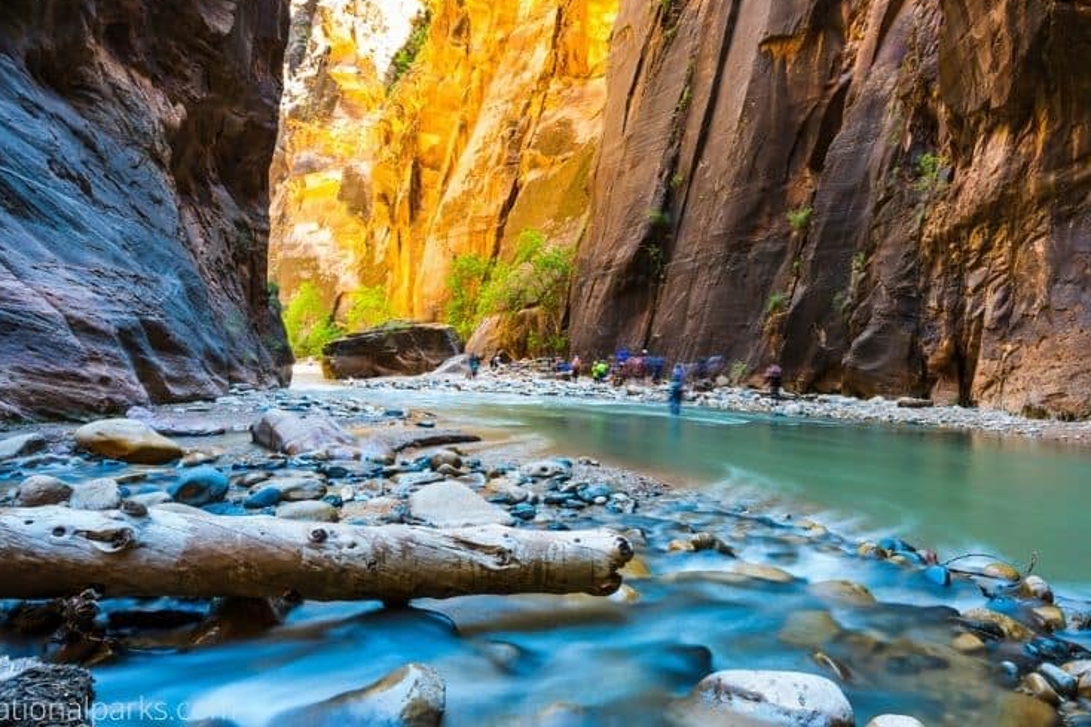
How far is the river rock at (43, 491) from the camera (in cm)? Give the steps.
Endpoints: (15, 493), (72, 488)
Real size ≈ 23.4 cm
Size in pixels = √((72 - 15)² + (493 - 488)²) = 57 px
Focal length ≈ 720 px
Depth = focal length × real size / size in pixels = 720 × 23.4 / 57 = 295.6 cm
